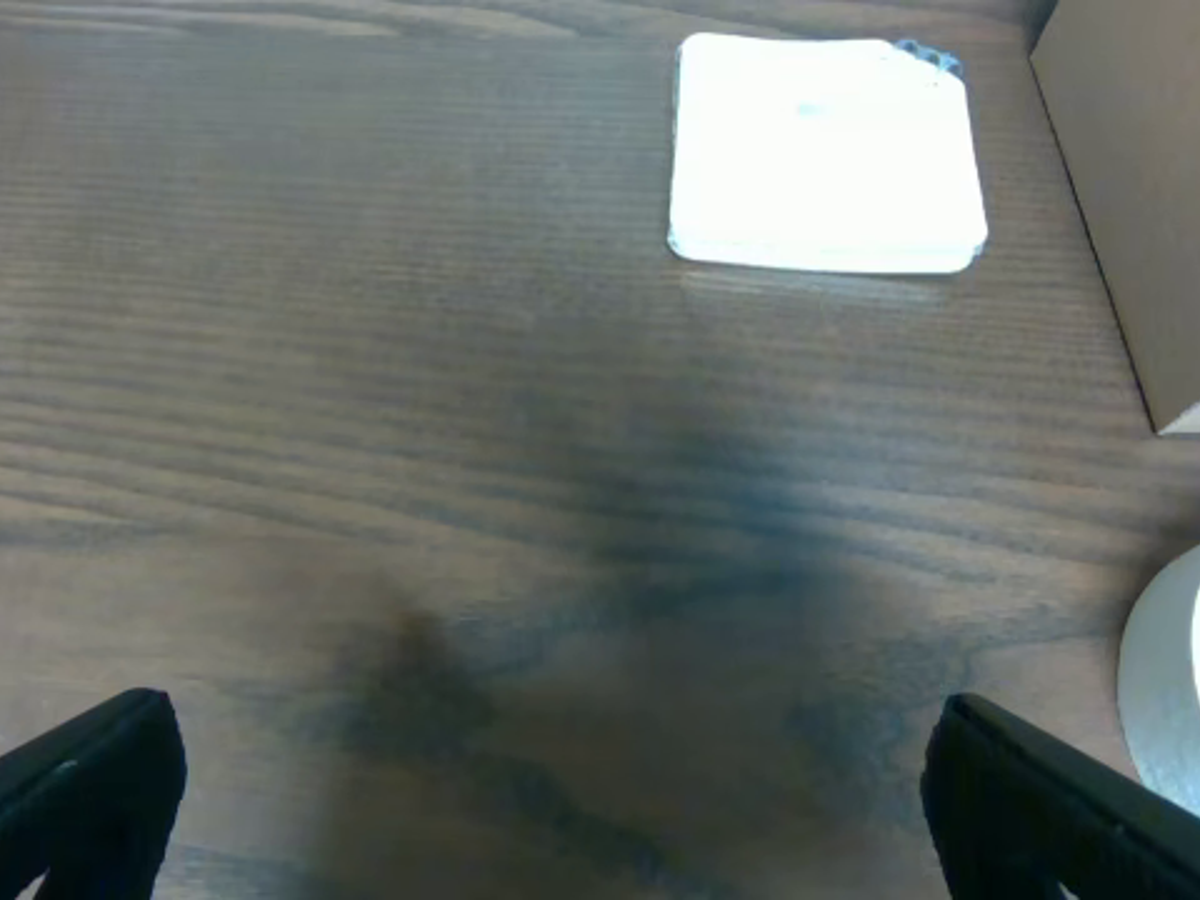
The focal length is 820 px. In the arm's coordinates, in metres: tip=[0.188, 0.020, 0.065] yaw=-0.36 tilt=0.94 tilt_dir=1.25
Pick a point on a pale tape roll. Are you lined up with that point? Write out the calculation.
Pale tape roll: pixel (1186, 736)
Going straight down, the gripper lands at: (562, 796)
Error right in the picture ≈ 0.112 m
Error up in the picture ≈ 0.008 m
Picture right, in the arm's axes = (cos(yaw), sin(yaw)) = (cos(-0.36), sin(-0.36)) = (0.936, -0.352)
Picture up, in the arm's axes = (-sin(yaw), cos(yaw)) = (0.352, 0.936)
Move = error right * picture right + error up * picture up = 0.112 * (0.936, -0.352) + 0.008 * (0.352, 0.936) = (0.108, -0.032) m
Goal = tip + move = (0.188, 0.020) + (0.108, -0.032) = (0.296, -0.012) m
Length of the move = sqrt(0.108^2 + (-0.032)^2) = 0.113 m
Lined up (within 0.02 m)? 0.113 >= 0.02, so no
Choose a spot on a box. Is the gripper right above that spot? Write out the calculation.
Box: pixel (1186, 83)
Going straight down, the gripper lands at: (562, 796)
Error right in the picture ≈ 0.144 m
Error up in the picture ≈ 0.145 m
Picture right, in the arm's axes = (cos(yaw), sin(yaw)) = (cos(-0.36), sin(-0.36)) = (0.936, -0.352)
Picture up, in the arm's axes = (-sin(yaw), cos(yaw)) = (0.352, 0.936)
Move = error right * picture right + error up * picture up = 0.144 * (0.936, -0.352) + 0.145 * (0.352, 0.936) = (0.186, 0.085) m
Goal = tip + move = (0.188, 0.020) + (0.186, 0.085) = (0.374, 0.105) m
Length of the move = sqrt(0.186^2 + 0.085^2) = 0.205 m
Lined up (within 0.02 m)? 0.205 >= 0.02, so no
